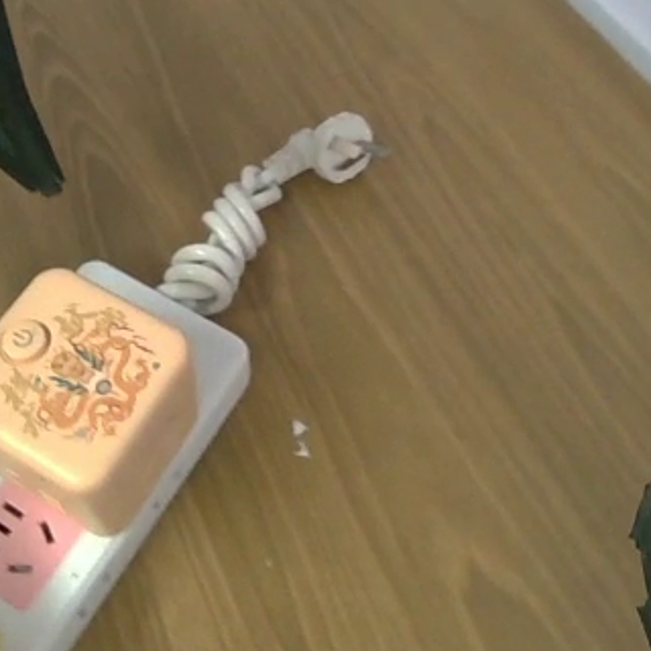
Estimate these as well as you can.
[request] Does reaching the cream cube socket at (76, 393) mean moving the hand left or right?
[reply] left
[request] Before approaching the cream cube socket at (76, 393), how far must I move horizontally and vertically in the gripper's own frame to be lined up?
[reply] left: 5.3 centimeters, then down: 6.2 centimeters
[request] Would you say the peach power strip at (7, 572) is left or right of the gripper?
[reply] left
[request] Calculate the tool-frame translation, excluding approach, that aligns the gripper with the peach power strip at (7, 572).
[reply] left: 8.2 centimeters, then down: 13.0 centimeters
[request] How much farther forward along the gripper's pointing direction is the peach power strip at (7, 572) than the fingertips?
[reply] 11.2 centimeters
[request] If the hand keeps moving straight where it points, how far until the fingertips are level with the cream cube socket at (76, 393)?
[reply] 11.4 centimeters
